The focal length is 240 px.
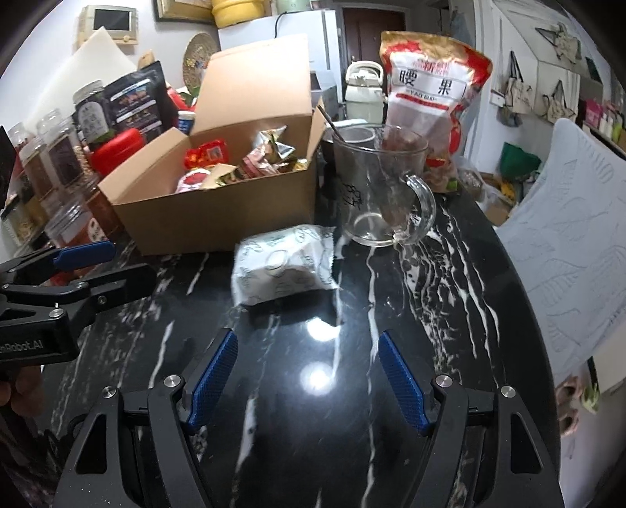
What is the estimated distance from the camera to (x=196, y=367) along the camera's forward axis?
0.086 meters

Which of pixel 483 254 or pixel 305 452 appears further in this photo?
pixel 483 254

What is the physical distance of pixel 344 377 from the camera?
159mm

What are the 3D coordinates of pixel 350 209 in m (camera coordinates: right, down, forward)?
(0.039, -0.054, 0.220)

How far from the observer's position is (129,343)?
185 mm

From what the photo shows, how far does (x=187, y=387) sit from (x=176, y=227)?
204 mm

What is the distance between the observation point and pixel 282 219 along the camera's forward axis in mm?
223

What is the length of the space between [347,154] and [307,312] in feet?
0.439

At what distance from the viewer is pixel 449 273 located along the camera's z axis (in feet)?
0.692

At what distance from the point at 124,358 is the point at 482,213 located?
1.552 ft

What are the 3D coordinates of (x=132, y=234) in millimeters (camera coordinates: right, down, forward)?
(-222, -41, 242)

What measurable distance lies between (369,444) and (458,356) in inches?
3.81

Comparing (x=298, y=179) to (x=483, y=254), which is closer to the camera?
(x=298, y=179)

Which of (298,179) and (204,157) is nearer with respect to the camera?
(298,179)

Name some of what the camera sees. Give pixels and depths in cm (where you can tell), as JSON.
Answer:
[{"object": "open cardboard box", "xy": [218, 219], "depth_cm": 22.0}, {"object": "cushioned chair", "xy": [567, 250]}, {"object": "large red-and-white cashew bag", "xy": [430, 98], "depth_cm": 22.4}, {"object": "white snack packet", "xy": [285, 270], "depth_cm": 17.9}, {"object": "glass mug", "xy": [380, 192]}]

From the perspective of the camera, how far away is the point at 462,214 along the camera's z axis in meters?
0.273

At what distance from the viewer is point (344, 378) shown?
15.9 cm

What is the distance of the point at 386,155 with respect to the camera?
0.527ft
